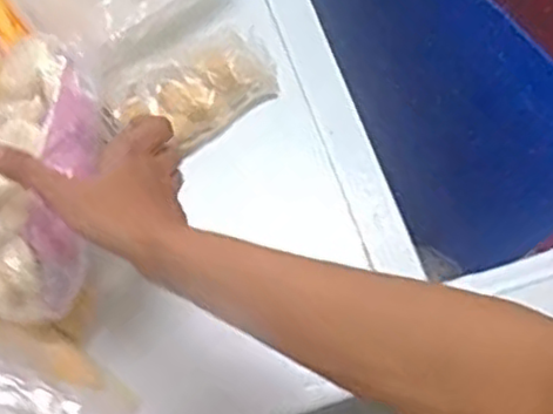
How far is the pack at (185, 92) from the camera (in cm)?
69.8
